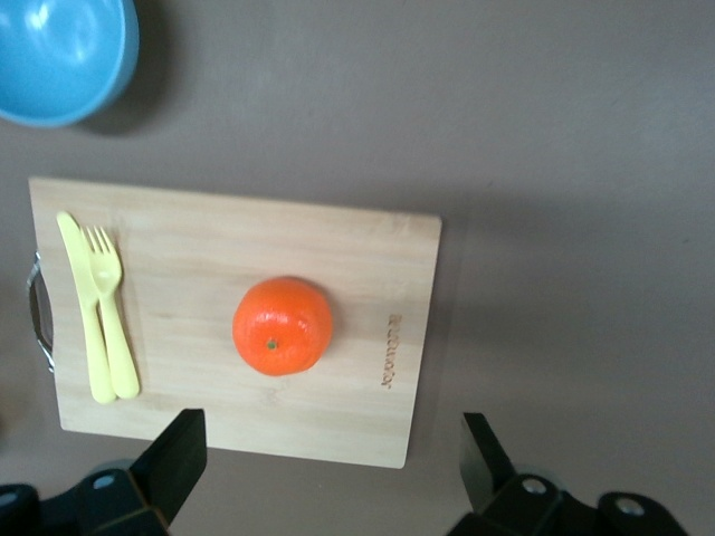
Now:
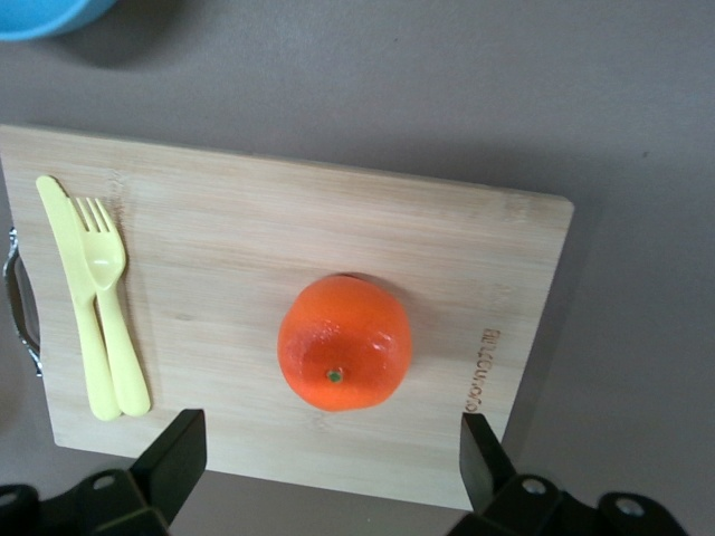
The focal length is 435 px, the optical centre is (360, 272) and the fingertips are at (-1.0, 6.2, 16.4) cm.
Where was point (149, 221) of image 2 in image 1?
[139, 244]
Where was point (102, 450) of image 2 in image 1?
[100, 432]
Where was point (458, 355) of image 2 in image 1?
[372, 336]
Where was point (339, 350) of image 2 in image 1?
[273, 326]
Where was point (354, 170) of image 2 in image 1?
[285, 202]
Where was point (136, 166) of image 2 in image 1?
[130, 204]
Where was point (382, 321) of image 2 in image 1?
[305, 305]
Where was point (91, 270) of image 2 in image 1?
[95, 282]
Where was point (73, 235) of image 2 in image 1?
[82, 255]
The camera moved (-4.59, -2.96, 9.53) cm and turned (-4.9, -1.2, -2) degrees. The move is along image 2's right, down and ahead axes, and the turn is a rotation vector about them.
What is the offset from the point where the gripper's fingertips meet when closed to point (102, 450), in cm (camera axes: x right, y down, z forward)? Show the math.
Same point in image 1: (100, 432)
Lens distortion: small
With the camera's turn undone = (100, 432) rotated by (4.9, 1.2, 2) degrees = (114, 381)
Shift in y = 381 - 450 = -69 px
Pixels from centre = 381 - 272 = 109 px
Depth = (focal length * move down - pixels from centre * move ahead) / shift = (435 * (-2.96) - 109 * 9.53) / (-69) = (-1287.6 - 1038.77) / (-69) = -2326.37 / (-69) = 33.7 cm
Right of the camera ~ -20.3 cm
Down from the camera ~ 14.0 cm
Offset = (right, down, depth) - fingertips = (-20.3, 14.0, 33.7) - (-1.0, 6.2, 16.4) = (-19.3, 7.8, 17.3) cm
Between the fingers? no
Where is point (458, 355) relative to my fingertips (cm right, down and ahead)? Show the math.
Same point in image 1: (372, 336)
Lens distortion: small
With the camera's turn undone = (372, 336) rotated by (4.9, 1.2, 2) degrees = (379, 299)
Shift in x = 379 - 458 = -79 px
Pixels from centre = 379 - 360 = 19 px
Depth = (focal length * move right - pixels from centre * move ahead) / shift = (435 * (-4.59) - 19 * 9.53) / (-79) = (-1996.65 - 181.07) / (-79) = -2177.72 / (-79) = 27.6 cm
Right of the camera = (x - centre x) * depth / focal length = (458 - 360) * 27.6 / 435 = 6.2 cm
Down from the camera = (y - centre y) * depth / focal length = (355 - 272) * 27.6 / 435 = 5.3 cm
Offset = (right, down, depth) - fingertips = (6.2, 5.3, 27.6) - (-1.0, 6.2, 16.4) = (7.2, -0.9, 11.2) cm
Between the fingers? no
